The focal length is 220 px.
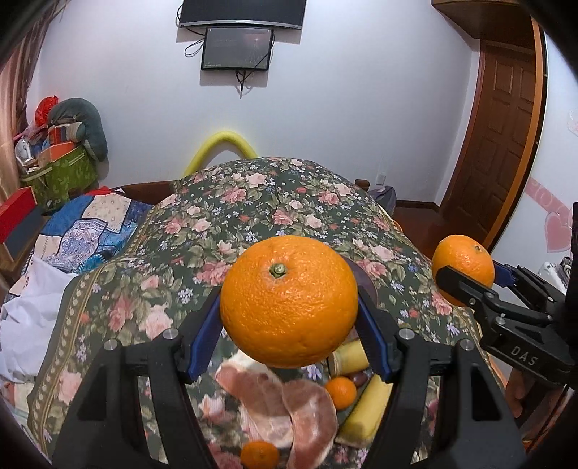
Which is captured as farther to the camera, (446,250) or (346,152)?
(346,152)

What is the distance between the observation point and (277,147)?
1415mm

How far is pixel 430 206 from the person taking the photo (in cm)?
206.2

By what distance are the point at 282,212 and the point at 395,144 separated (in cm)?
154.1

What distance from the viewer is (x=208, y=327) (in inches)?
3.28

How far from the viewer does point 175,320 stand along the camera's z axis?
0.751ft

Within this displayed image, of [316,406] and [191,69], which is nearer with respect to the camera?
[316,406]

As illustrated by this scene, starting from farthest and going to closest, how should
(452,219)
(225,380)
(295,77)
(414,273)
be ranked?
(452,219), (295,77), (414,273), (225,380)

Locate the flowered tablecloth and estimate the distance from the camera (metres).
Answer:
(253, 209), 0.493 metres

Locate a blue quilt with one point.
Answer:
(90, 231)

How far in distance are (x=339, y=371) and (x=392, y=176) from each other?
189.7 cm

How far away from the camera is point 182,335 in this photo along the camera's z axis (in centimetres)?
7.2

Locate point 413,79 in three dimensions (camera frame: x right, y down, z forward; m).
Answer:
(0.971, -1.207, 1.226)

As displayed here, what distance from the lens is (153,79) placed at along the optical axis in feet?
3.025

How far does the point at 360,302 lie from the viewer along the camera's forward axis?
0.098 m

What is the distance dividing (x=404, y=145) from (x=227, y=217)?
1735 millimetres

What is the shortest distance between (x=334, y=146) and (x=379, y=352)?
1.601m

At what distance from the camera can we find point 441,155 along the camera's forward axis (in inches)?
67.69

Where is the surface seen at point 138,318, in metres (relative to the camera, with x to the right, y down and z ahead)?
(-0.184, 0.104, 0.209)
